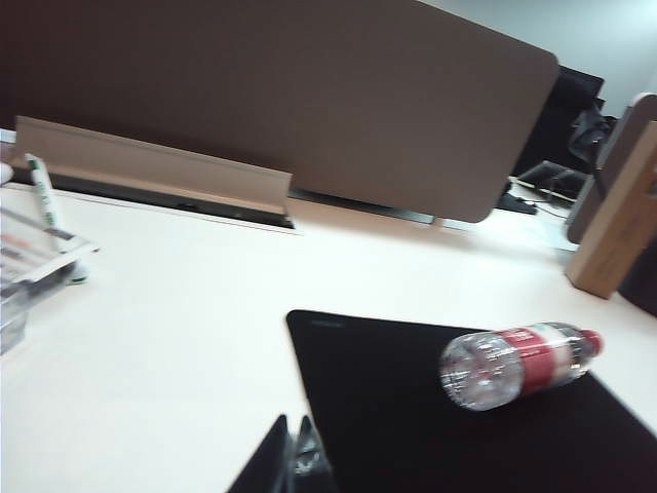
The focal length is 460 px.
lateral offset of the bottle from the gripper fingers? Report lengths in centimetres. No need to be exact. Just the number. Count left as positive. -13
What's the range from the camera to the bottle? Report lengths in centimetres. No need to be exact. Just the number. 39
